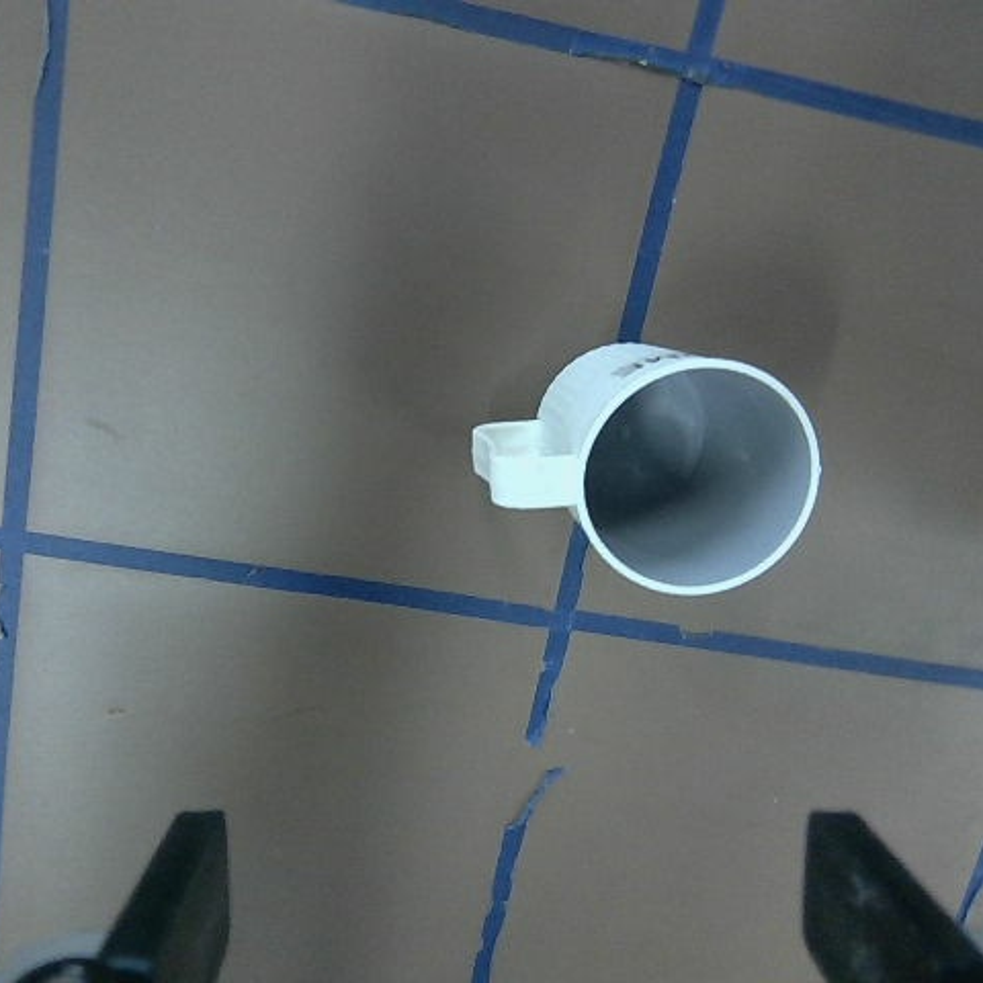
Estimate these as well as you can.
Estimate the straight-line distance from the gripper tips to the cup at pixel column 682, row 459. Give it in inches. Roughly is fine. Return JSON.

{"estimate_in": 11}

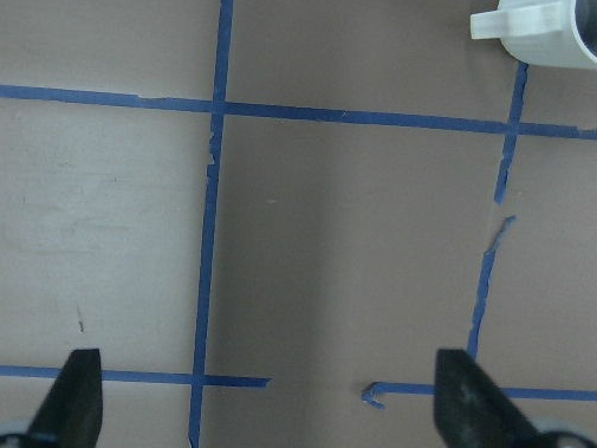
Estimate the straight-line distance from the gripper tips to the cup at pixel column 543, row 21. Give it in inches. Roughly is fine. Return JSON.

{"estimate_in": 12}

